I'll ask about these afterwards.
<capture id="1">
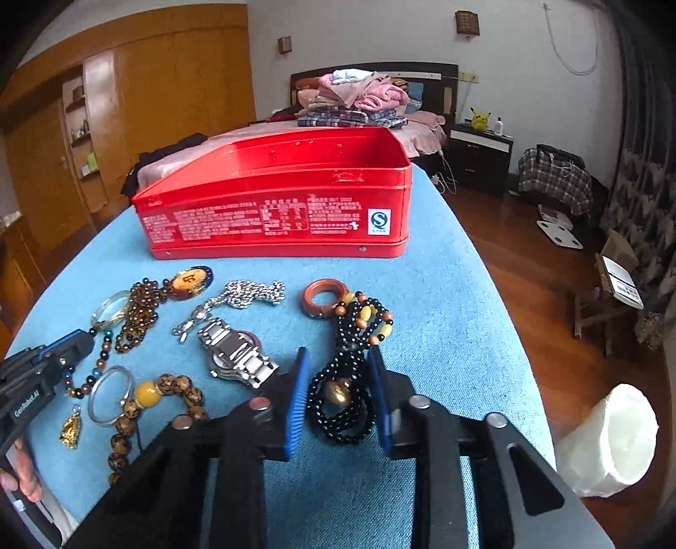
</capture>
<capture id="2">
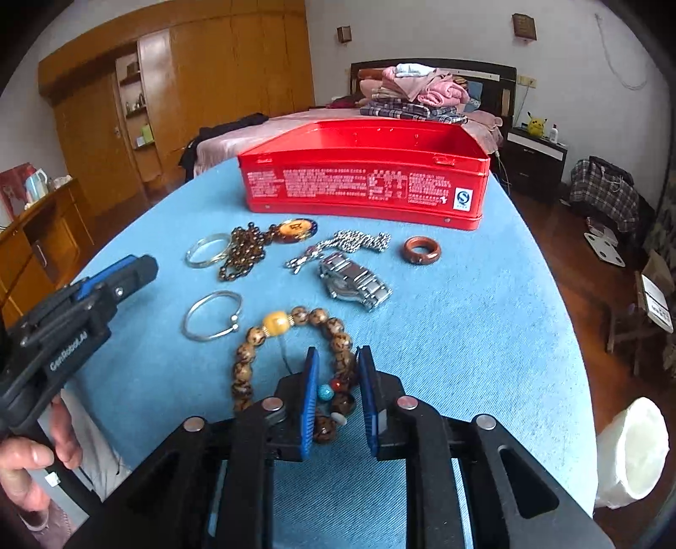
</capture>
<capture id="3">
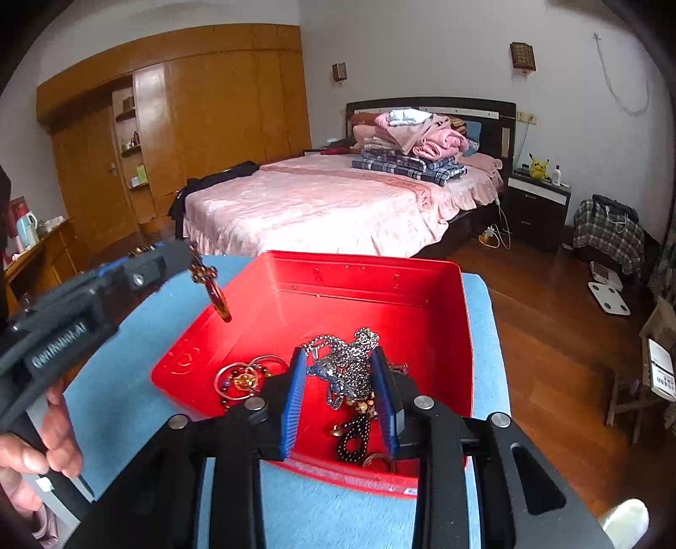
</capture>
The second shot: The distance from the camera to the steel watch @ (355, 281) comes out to 15.4 cm.
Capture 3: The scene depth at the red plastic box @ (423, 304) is 31.3 cm.
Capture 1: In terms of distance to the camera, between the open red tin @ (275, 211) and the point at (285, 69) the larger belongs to the point at (285, 69).
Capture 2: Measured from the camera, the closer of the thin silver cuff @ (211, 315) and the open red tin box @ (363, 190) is the thin silver cuff.
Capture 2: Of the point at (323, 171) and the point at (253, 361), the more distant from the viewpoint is the point at (323, 171).
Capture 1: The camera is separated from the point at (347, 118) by 118.8 cm.
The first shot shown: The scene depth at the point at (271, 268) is 18.9 cm.
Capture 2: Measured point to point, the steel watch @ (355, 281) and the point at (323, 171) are 12.0 cm apart.
